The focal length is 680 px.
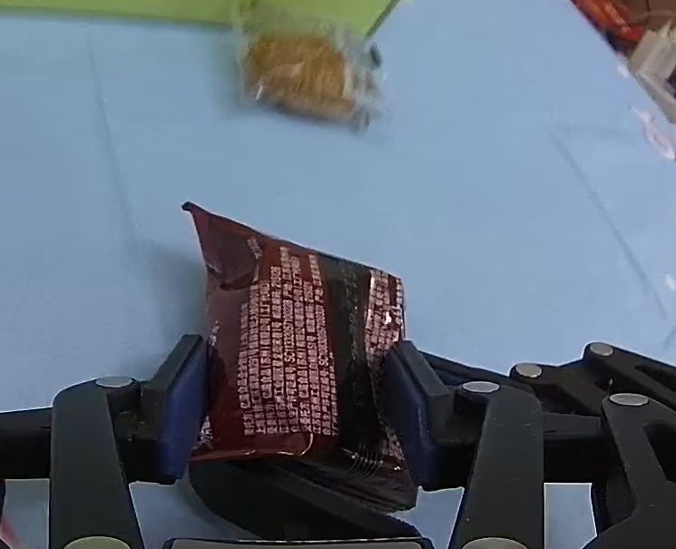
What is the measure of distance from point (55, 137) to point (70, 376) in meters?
0.083

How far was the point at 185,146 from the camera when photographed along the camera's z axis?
227 millimetres

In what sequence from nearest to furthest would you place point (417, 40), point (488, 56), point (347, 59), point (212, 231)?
point (212, 231), point (347, 59), point (417, 40), point (488, 56)

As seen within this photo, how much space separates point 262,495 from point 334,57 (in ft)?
0.604

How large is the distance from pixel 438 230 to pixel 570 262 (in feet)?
0.254

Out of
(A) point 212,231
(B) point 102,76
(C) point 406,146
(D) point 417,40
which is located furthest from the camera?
(D) point 417,40

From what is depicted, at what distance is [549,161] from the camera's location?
351 mm

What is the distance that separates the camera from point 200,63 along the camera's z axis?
0.255m

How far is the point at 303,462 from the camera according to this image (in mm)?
137

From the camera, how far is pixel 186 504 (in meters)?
0.151

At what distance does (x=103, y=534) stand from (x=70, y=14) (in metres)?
0.224

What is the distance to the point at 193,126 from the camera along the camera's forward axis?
0.234 metres

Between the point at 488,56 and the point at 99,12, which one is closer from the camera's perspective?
the point at 99,12

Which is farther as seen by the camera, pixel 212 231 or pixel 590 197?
pixel 590 197

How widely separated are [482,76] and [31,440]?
0.338m

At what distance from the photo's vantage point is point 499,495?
77 mm

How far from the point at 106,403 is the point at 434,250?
0.590 ft

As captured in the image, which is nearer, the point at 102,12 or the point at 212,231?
the point at 212,231

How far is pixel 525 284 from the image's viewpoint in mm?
278

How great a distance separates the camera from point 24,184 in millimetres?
186

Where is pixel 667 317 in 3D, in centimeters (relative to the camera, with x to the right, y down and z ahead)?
(17.2, 2.6, 32.6)

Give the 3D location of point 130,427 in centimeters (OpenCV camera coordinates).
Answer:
(-3.2, 2.5, 10.2)

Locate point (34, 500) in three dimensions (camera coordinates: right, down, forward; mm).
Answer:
(-66, 52, 135)
